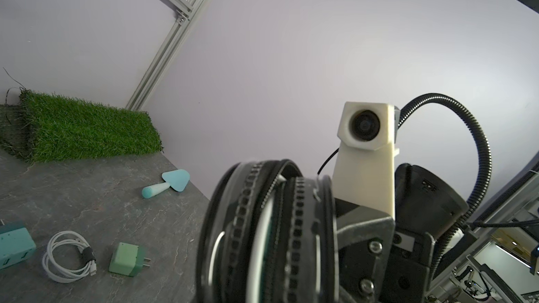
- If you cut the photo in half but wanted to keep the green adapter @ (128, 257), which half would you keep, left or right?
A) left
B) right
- A) left
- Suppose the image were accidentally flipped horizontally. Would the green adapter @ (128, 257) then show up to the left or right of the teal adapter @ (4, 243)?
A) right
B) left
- B) left
